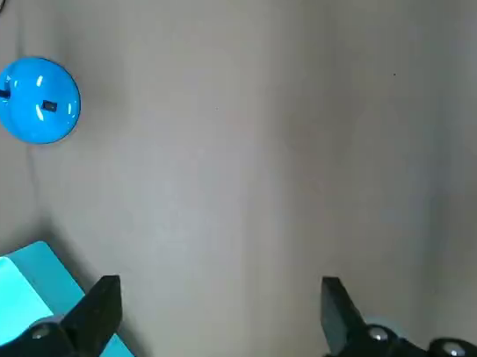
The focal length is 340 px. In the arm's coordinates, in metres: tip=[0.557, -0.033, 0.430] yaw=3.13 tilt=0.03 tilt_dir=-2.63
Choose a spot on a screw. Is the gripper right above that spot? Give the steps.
Screw: at (451, 348)
Spot straight below the gripper: (235, 172)
Gap right in the image ≈ 0.064 m
Gap up in the image ≈ 0.012 m (as if seen from straight overhead; perspective puts the point's pixel below the landing spot)
Image right, in the arm's axes = (cos(yaw), sin(yaw)) = (cos(3.13), sin(3.13)) = (-1.000, 0.012)
Image up, in the arm's axes = (-sin(yaw), cos(yaw)) = (-0.012, -1.000)
Move = gap right · image right + gap up · image up = 0.064 · (-1.000, 0.012) + 0.012 · (-0.012, -1.000) = (-0.064, -0.011) m
Target = tip + move = (0.557, -0.033) + (-0.064, -0.011) = (0.493, -0.044) m
Distance to move = √((-0.064)² + (-0.011)²) = 0.065 m
Lined up (within 0.02 m)? 0.065 ≥ 0.02, so no
